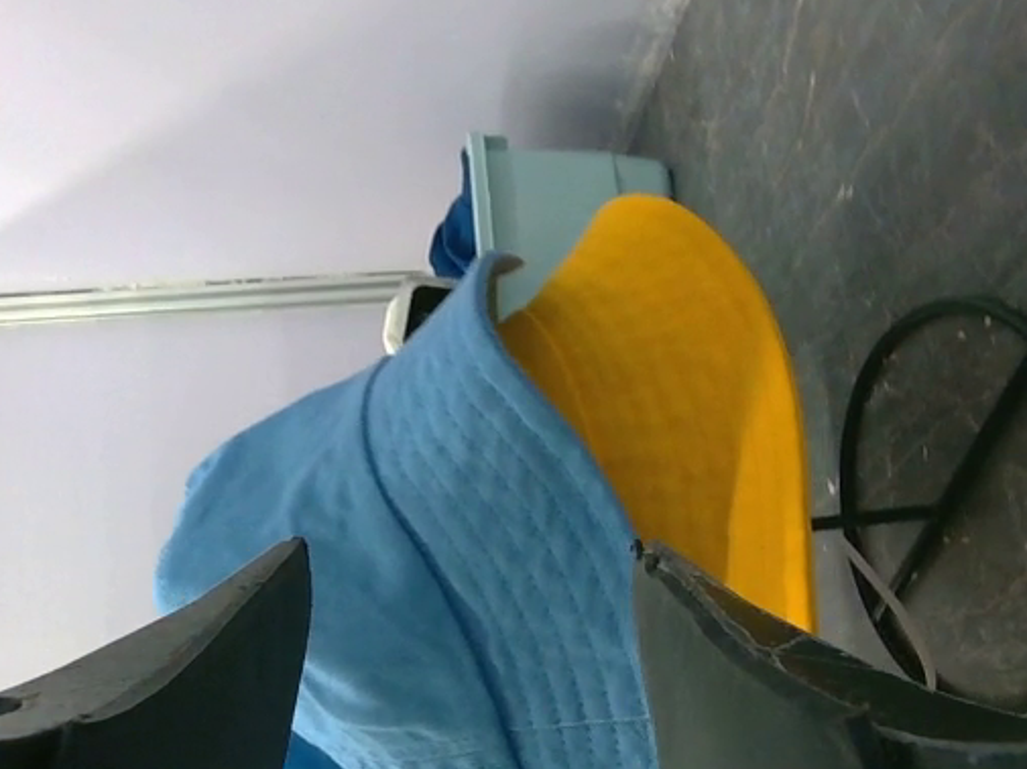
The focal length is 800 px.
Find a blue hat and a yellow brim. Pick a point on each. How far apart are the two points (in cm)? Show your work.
Blue hat: at (474, 735), depth ≈ 19.5 cm
Yellow brim: at (651, 342), depth ≈ 21.0 cm
Gap in the image plane ≈ 10.9 cm
Depth gap = 21.0 - 19.5 = 1.5 cm
Total distance = √(gap in the image plane² + depth gap²) = √(10.9² + 1.5²) = 11.0 cm
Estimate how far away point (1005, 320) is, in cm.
23.8
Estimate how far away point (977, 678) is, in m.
0.266
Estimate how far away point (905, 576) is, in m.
0.302
